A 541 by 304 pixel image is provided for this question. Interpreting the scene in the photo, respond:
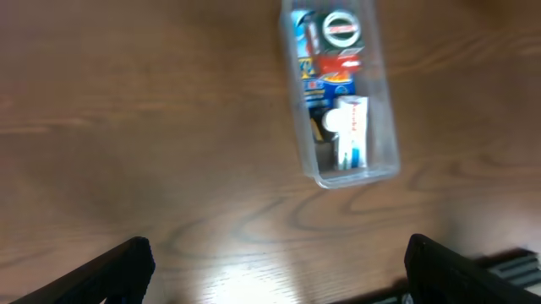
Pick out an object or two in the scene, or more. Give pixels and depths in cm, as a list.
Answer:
- container (390, 127): 41.4 cm

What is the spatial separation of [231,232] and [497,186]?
0.525m

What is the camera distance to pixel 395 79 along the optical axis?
20.63 inches

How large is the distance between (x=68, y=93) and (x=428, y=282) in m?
0.535

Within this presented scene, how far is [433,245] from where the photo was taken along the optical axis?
0.082 m

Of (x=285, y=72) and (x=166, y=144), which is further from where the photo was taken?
(x=285, y=72)

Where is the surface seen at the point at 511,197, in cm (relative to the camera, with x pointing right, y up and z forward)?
(47.6, -8.9, 54.1)

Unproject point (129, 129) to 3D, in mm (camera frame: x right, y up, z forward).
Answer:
(-234, 38, 448)

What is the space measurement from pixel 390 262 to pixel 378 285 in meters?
0.047

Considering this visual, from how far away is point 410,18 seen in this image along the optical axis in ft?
1.769

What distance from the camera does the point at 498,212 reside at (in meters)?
0.534

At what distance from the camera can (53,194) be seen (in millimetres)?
424

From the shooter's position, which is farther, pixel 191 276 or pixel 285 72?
pixel 285 72

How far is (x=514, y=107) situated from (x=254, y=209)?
567mm

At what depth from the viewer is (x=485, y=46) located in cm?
55.9

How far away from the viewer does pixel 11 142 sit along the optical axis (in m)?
0.422

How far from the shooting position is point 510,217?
1.762ft
